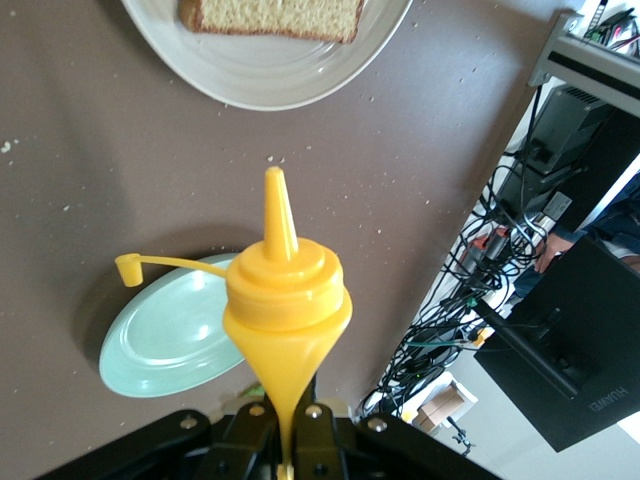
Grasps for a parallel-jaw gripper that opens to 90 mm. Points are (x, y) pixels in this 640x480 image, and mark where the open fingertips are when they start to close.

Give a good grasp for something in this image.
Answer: [[149, 243], [162, 265]]

